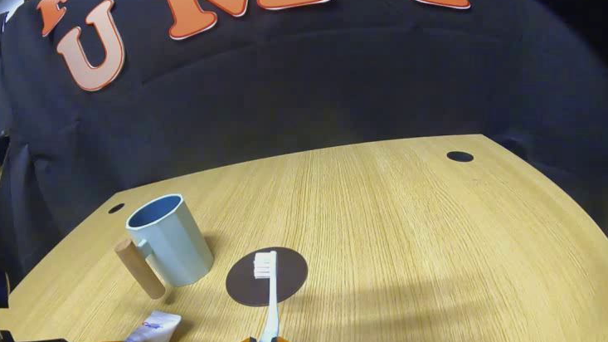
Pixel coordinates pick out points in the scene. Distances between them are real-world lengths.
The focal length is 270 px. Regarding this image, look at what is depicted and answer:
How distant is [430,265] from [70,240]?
80.0 cm

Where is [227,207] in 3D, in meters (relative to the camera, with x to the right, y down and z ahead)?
(-0.130, 0.068, 0.439)

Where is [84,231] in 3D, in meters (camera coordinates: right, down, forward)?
(-0.584, 0.149, 0.516)

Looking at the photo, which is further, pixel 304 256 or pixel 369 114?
pixel 369 114

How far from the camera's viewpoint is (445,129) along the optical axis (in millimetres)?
546

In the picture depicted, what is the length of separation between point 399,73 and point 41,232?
1203mm

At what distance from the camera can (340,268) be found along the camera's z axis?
0.252m

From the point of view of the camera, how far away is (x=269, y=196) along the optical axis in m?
0.446

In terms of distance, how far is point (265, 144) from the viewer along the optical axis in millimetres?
616

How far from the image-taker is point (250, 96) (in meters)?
0.556

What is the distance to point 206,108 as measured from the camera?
573mm

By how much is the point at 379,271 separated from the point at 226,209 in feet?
0.941

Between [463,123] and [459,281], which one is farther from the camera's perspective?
[463,123]

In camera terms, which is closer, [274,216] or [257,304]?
[257,304]

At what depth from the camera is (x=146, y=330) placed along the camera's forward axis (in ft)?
0.536

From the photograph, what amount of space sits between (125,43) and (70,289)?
0.636 meters

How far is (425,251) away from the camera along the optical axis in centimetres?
24.9
